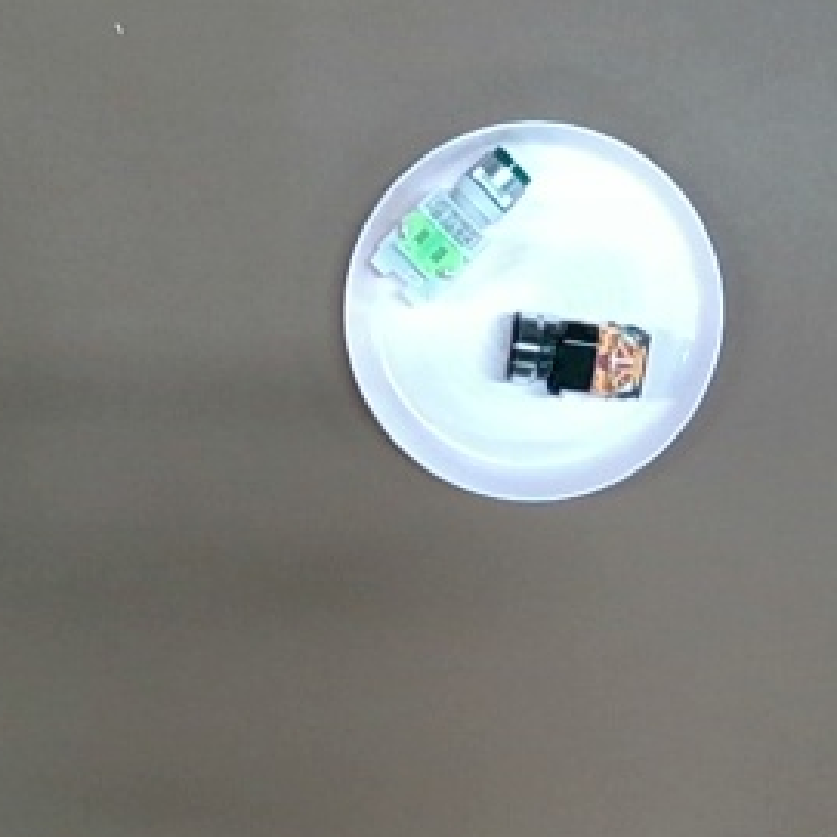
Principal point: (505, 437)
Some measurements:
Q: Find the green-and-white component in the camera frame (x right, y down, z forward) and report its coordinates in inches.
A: [-1.2, -3.8, 22.2]
